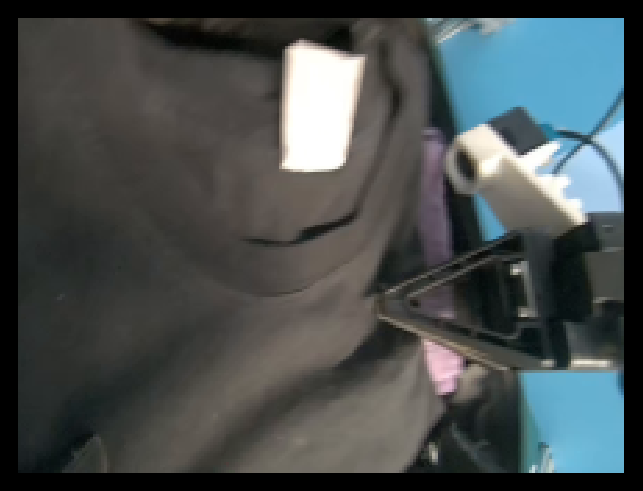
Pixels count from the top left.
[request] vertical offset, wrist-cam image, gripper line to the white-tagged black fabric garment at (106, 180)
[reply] Up 2.2 inches
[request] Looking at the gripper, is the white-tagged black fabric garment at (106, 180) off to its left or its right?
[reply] Left
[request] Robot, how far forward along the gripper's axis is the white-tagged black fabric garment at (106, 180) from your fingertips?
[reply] Roughly 1.4 inches
